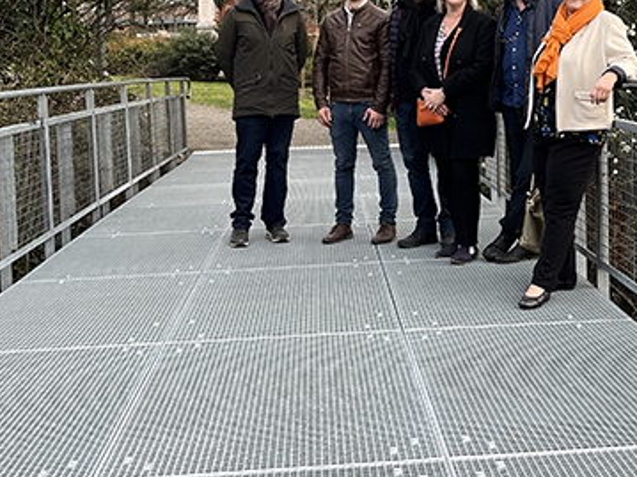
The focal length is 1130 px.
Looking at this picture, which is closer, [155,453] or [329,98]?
[155,453]

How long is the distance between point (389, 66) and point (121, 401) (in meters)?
2.88

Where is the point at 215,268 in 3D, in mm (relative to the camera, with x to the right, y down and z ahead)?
(-533, 153, 5972)

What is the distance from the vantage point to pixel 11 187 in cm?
596

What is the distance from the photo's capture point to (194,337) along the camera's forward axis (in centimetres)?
455

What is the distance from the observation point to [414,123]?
6.00 metres

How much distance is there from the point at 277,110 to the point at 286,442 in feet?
10.8

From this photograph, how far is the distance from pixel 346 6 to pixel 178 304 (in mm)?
1994

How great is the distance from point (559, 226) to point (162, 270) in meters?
2.29

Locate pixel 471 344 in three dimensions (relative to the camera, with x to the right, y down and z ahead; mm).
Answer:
(575, 399, 4241)

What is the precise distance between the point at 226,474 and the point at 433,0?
11.2 ft

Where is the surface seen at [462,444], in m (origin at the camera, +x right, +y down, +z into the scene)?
(0.41, 0.58, 3.19)

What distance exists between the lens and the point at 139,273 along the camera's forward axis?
19.6 feet

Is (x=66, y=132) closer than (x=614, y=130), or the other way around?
(x=614, y=130)

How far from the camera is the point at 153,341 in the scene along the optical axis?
4.53 meters

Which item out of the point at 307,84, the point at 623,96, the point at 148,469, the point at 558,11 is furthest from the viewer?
the point at 307,84

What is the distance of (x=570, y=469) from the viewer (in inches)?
117

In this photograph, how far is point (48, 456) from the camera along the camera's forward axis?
3.29m

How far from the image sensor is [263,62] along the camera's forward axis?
629 centimetres

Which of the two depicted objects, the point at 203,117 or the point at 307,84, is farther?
the point at 307,84

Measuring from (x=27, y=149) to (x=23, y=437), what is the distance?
3.09m

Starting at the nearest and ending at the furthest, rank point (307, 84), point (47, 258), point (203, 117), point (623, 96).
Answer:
point (47, 258), point (623, 96), point (203, 117), point (307, 84)

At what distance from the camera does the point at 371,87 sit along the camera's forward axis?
6.19m
